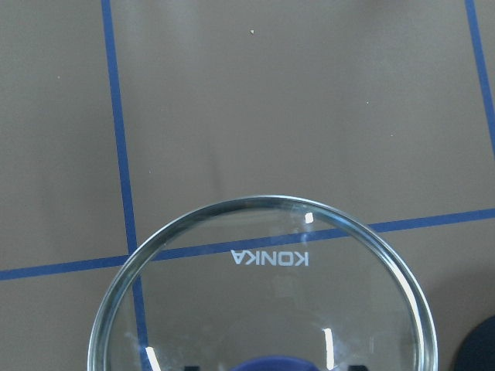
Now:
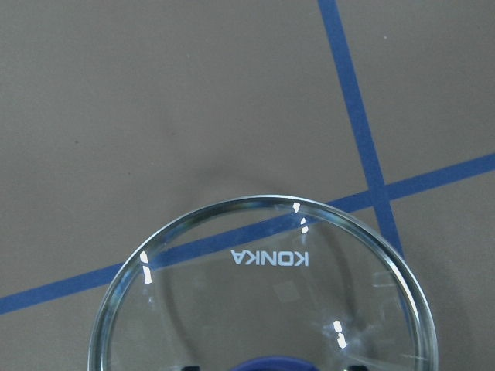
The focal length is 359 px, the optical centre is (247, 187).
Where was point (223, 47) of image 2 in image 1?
[63, 162]
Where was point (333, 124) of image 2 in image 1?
[116, 214]
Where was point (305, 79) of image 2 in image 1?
[104, 187]
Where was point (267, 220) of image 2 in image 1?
[67, 263]
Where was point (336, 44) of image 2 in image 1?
[125, 171]
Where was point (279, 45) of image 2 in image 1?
[94, 166]
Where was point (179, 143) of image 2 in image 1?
[29, 210]
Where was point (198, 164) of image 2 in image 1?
[37, 224]
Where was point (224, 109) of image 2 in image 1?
[57, 196]
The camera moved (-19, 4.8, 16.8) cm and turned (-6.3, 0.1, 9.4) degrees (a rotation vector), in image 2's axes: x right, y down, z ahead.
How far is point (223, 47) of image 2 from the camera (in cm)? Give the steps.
In image 1: (63, 162)
Lens distortion: small
With the camera's turn undone = (63, 162) rotated by (6.3, -0.1, -9.4) degrees = (56, 153)
Shift in x = 56 − 223 = -167 px
Pixels from centre = 56 − 247 = -191 px
Depth = (focal length × move right − pixels from centre × move ahead) ÷ shift = (359 × (-19) − (-191) × 16.8) ÷ (-167) = (-6821 − (-3208.8)) ÷ (-167) = -3612.2 ÷ (-167) = 21.6 cm
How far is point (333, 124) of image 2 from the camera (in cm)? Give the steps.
In image 1: (116, 214)
Lens distortion: small
With the camera's turn undone = (116, 214) rotated by (6.3, -0.1, -9.4) degrees = (119, 196)
Shift in x = 119 − 333 = -214 px
Pixels from centre = 119 − 247 = -128 px
Depth = (focal length × move right − pixels from centre × move ahead) ÷ shift = (359 × (-19) − (-128) × 16.8) ÷ (-214) = (-6821 − (-2150.4)) ÷ (-214) = -4670.6 ÷ (-214) = 21.8 cm
